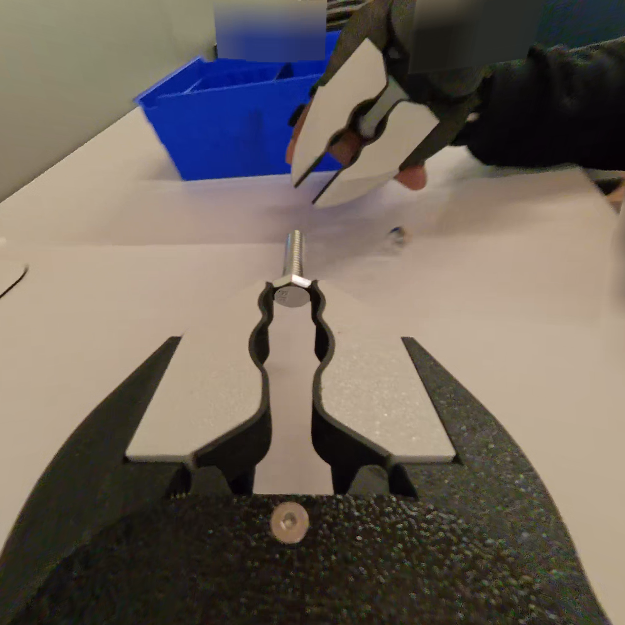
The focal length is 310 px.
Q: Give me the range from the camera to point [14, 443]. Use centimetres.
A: Around 19.1 centimetres
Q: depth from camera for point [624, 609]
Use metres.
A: Around 0.126 metres
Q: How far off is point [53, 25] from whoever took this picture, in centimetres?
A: Around 51.7 centimetres
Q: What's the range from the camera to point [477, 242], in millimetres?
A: Around 269 millimetres
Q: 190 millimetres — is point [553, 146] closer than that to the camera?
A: No
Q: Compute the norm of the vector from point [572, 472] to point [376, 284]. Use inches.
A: Around 6.1 inches
